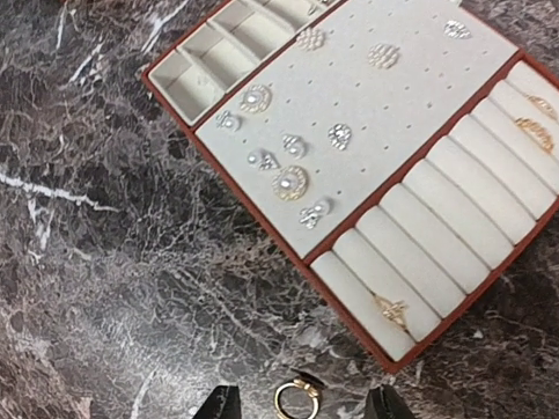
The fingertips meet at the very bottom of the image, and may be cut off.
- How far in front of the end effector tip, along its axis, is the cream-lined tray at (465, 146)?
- 3.8in
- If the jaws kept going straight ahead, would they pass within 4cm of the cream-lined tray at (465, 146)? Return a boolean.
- false
